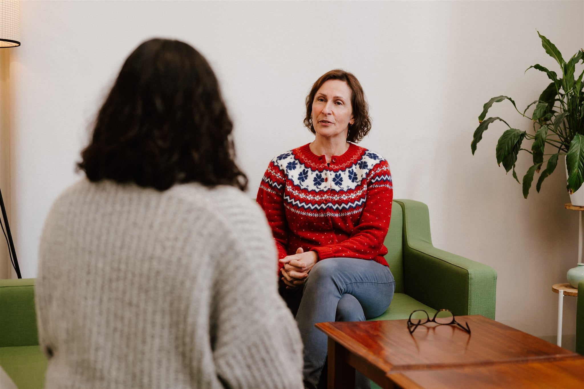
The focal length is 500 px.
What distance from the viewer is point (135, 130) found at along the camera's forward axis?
0.74 m

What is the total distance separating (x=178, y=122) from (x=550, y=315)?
9.52 feet

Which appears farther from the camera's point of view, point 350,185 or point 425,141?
point 425,141

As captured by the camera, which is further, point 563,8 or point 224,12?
point 563,8

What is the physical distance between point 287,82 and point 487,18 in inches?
46.7

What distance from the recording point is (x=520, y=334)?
1.42 meters

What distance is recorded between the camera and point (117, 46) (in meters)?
2.28

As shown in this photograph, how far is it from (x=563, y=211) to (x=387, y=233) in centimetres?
136

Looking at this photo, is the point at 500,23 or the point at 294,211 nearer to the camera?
the point at 294,211

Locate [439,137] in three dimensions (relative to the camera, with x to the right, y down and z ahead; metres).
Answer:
(0.80, -0.31, 2.74)

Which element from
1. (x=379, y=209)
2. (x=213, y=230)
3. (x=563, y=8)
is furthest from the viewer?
(x=563, y=8)

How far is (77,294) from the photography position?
75cm

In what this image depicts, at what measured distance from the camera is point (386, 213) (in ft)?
6.57

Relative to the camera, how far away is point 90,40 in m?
2.25

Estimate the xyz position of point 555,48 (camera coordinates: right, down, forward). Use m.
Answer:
(1.29, -0.72, 2.47)

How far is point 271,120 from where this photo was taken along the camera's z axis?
8.20ft

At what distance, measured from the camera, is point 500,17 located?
276cm

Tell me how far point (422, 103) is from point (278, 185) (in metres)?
1.07

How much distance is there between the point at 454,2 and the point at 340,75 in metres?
1.03

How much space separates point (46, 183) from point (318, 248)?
126cm

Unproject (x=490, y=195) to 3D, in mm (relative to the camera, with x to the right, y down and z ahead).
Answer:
(1110, 5, 2826)

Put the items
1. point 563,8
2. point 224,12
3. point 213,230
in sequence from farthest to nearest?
point 563,8
point 224,12
point 213,230

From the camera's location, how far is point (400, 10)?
103 inches
